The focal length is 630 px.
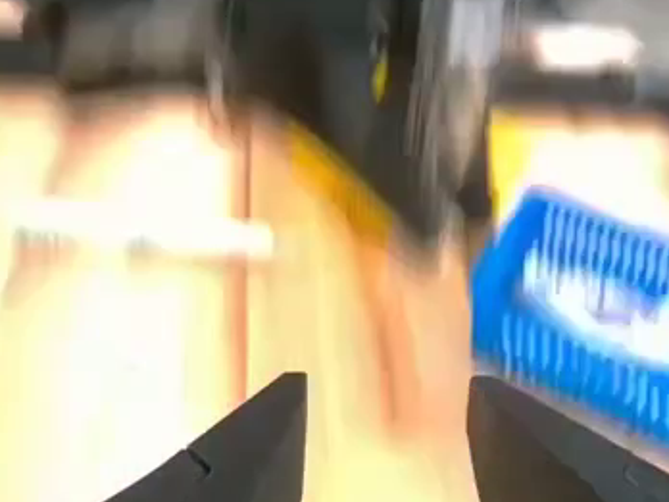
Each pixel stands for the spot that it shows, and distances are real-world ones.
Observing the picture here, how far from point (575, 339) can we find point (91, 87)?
0.765 ft

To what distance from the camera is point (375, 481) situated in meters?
0.284

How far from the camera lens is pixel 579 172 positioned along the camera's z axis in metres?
0.505

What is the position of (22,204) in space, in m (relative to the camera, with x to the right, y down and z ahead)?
(-0.202, -0.029, 0.407)

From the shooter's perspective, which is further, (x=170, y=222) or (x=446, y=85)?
(x=170, y=222)

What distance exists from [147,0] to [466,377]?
0.245 m

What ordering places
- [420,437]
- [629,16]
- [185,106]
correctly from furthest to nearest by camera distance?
[629,16]
[185,106]
[420,437]

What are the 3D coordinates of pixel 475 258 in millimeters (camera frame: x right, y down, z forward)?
(93, 5, 411)

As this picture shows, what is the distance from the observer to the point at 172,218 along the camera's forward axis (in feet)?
1.350

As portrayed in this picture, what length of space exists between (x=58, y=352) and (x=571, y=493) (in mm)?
306

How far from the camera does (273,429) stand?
79mm

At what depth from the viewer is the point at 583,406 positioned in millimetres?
319

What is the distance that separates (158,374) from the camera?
318 millimetres

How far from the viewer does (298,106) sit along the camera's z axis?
18.6 centimetres

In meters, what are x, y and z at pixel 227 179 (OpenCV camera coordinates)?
(-0.076, -0.050, 0.449)

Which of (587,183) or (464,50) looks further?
(587,183)

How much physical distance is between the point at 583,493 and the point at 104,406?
27.7cm

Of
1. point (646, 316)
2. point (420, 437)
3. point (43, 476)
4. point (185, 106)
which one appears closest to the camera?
point (43, 476)

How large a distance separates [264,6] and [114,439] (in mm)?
213

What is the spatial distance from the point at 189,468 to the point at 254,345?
27.3 centimetres

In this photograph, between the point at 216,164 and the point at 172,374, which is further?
the point at 216,164

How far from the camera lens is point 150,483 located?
0.064 m

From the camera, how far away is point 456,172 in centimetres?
17.4
